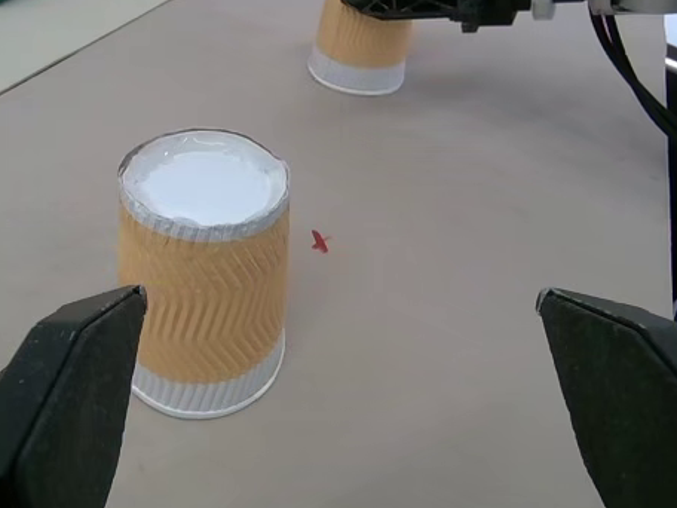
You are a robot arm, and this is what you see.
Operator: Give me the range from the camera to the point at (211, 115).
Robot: 13.7 inches from the camera.
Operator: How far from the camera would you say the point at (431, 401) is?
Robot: Depth: 9.0 inches.
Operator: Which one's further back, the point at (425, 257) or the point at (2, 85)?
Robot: The point at (2, 85) is further.
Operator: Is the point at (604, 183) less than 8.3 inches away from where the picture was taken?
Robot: nope
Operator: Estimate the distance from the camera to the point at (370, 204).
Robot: The depth is 12.2 inches.
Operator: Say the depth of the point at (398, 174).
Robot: Maybe 13.1 inches.
